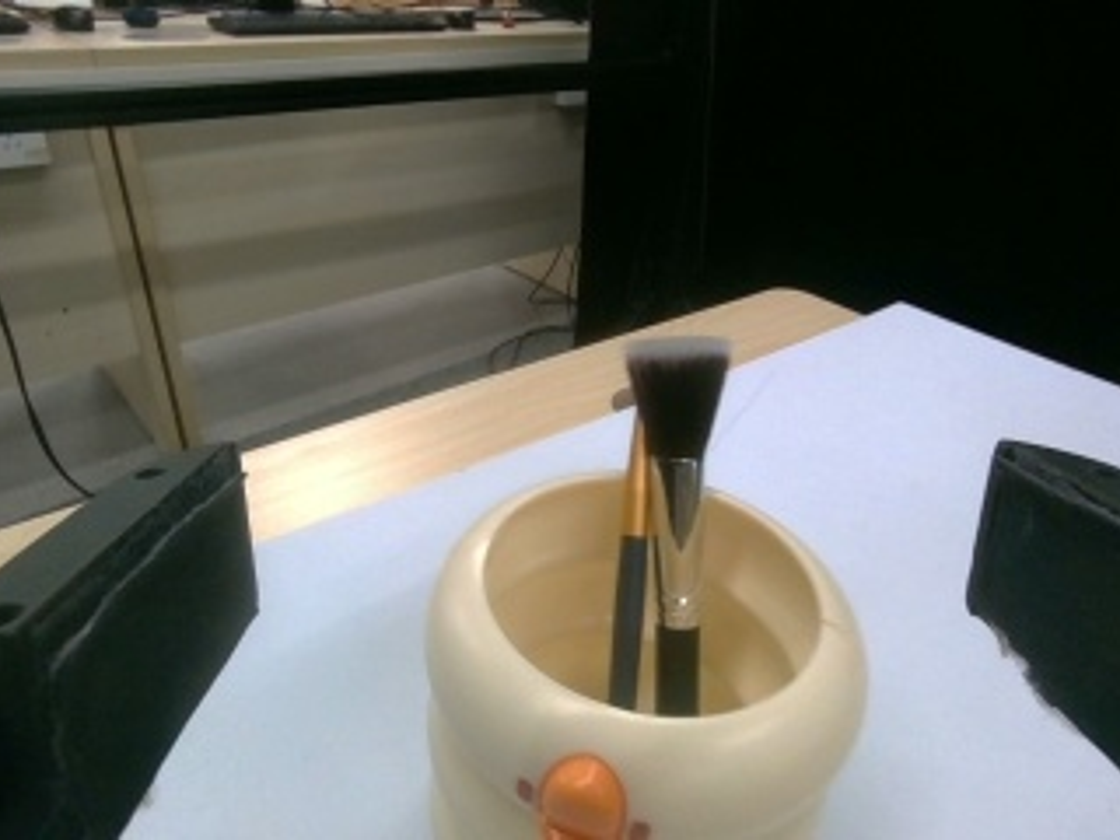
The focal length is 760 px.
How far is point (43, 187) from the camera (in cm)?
112.4
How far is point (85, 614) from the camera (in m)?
0.062
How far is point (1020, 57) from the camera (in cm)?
94.2
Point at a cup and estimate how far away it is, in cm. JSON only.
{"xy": [561, 768], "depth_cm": 14.0}
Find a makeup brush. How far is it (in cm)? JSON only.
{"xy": [677, 365], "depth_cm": 18.7}
